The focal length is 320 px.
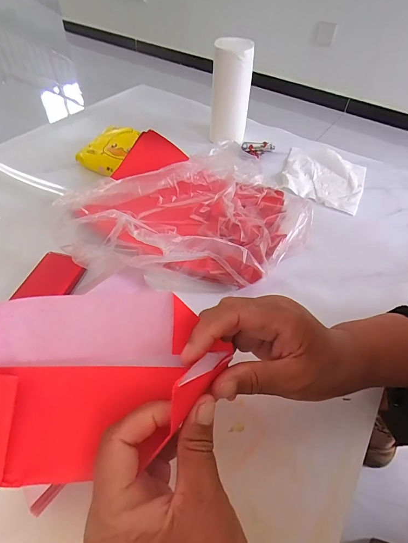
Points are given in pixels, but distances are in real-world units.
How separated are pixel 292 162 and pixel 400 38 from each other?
1.247ft

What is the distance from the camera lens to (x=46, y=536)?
0.234 metres

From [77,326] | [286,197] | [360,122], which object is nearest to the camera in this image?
[77,326]

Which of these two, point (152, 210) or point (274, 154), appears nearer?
point (152, 210)

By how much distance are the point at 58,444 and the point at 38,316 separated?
7.3 cm

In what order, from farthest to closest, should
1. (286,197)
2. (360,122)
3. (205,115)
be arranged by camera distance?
(360,122) > (205,115) > (286,197)

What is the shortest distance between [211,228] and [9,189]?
1.024 ft

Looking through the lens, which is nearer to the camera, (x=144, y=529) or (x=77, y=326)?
(x=144, y=529)

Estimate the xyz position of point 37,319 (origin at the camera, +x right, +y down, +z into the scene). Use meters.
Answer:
(-0.099, 0.028, 0.194)

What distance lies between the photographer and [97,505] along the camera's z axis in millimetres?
151

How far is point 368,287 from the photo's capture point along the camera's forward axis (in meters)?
0.392

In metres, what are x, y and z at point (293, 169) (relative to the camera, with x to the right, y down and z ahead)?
(0.146, -0.166, 0.523)

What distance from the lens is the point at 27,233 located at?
41.7 centimetres

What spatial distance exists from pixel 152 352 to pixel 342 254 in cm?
31.5

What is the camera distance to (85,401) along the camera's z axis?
19.1 cm

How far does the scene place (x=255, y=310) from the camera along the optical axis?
0.206m

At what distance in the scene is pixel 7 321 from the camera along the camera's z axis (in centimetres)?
19.1

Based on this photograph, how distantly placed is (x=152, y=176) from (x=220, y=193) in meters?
0.083

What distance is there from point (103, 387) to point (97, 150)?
16.67 inches

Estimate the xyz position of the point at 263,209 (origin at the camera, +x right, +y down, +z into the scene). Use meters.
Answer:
(0.083, -0.086, 0.449)

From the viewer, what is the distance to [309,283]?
0.390 meters

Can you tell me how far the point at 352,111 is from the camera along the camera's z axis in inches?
44.57

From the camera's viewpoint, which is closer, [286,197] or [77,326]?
[77,326]
